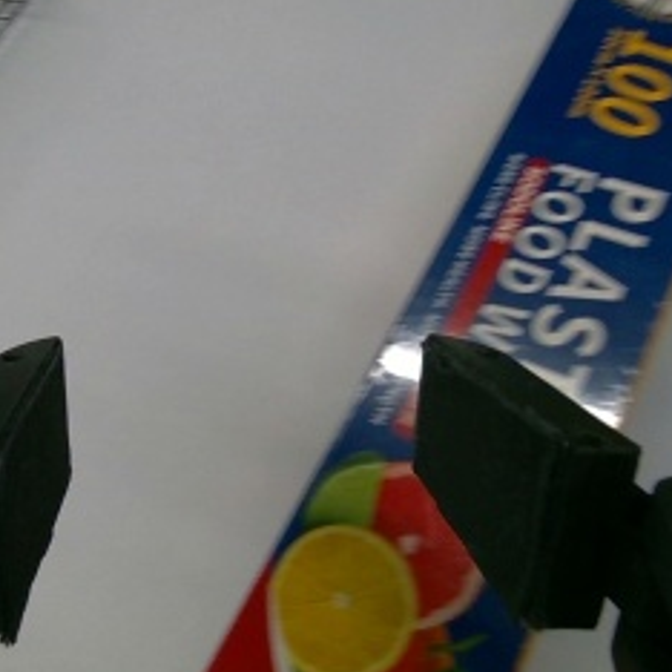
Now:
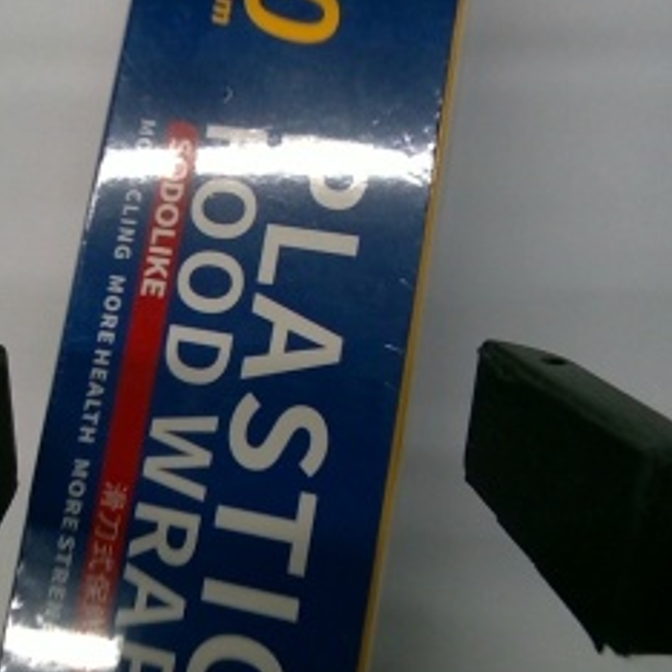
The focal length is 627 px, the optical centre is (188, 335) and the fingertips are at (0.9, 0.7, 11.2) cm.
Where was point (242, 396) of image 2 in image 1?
[550, 303]
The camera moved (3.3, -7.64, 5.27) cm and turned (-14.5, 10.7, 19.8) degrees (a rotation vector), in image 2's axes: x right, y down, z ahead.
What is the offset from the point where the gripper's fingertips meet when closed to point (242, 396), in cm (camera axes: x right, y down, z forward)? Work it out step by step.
Match in image 1: (550, 303)
Lens distortion: small
Corrected for the turn = (550, 303) rotated by (14.5, -10.7, -19.8) degrees = (370, 49)
Disparity in y = 49 − 396 = -347 px
Pixels from centre = 49 − 335 = -286 px
Depth = (focal length × move down − pixels from centre × move ahead) / disparity = (627 × (-7.64) − (-286) × 5.27) / (-347) = (-4790.28 − (-1507.22)) / (-347) = -3283.06 / (-347) = 9.5 cm
Right of the camera = (x − centre x) × depth / focal length = (242 − 188) × 9.5 / 627 = 0.8 cm
Down from the camera = (y − centre y) × depth / focal length = (396 − 335) × 9.5 / 627 = 0.9 cm
Offset = (right, down, depth) − fingertips = (0.8, 0.9, 9.5) − (0.9, 0.7, 11.2) = (-0.1, 0.2, -1.7) cm
Between the fingers? yes
